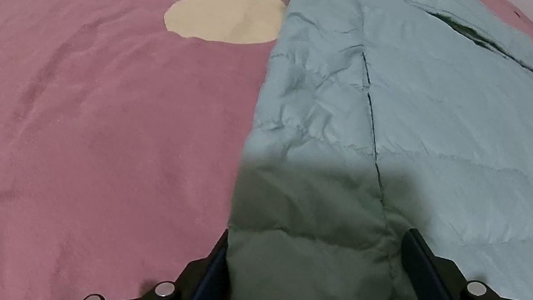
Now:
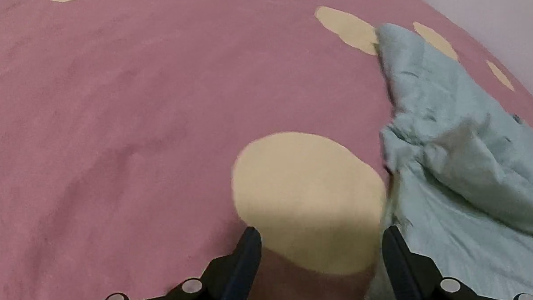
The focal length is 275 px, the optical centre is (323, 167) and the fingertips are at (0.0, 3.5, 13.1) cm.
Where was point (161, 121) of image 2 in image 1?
[117, 6]
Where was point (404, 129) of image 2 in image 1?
out of view
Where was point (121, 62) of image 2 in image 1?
out of view
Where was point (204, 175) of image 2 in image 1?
[145, 19]
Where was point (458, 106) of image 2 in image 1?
out of view
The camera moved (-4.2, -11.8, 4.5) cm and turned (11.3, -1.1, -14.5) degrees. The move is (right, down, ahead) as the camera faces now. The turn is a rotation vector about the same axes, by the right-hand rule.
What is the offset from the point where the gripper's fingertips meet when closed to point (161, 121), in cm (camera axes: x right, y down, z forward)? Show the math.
In image 1: (117, 6)
Lens distortion: too large to triangulate
Depth: about 14.1 cm
Right of the camera: about -9.6 cm
Down from the camera: about -2.7 cm
From the fingertips = (right, down, depth) - fingertips = (-9.6, -2.7, 14.1) - (0.0, 3.5, 13.1) = (-9.6, -6.2, 1.0) cm
Would the fingertips close on that exact spot? no
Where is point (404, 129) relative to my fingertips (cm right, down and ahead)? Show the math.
In image 1: out of view, so can't triangulate
Depth: about 21.3 cm
Right of the camera: about 6.5 cm
Down from the camera: about -3.1 cm
From the fingertips = (right, down, depth) - fingertips = (6.5, -3.1, 21.3) - (0.0, 3.5, 13.1) = (6.5, -6.6, 8.2) cm
Would the fingertips close on that exact spot? no
